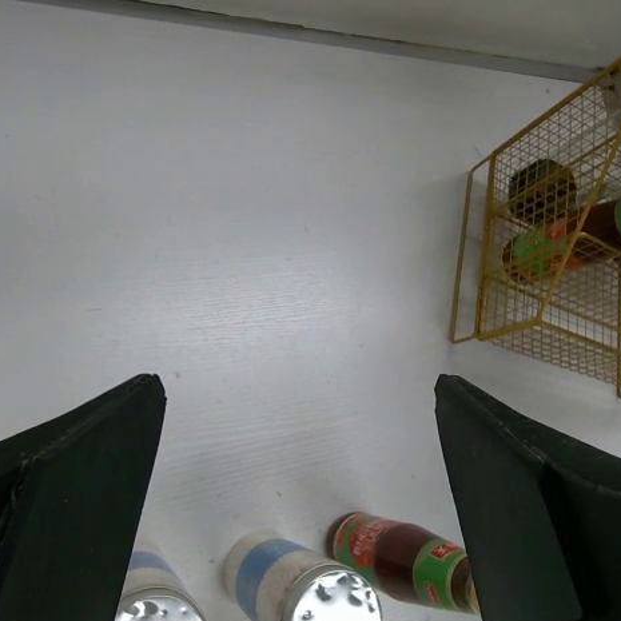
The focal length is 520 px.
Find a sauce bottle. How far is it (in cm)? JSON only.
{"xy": [414, 566], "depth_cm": 34.2}
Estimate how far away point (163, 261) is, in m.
0.442
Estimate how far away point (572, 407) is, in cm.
59.2
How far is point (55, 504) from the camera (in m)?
0.088
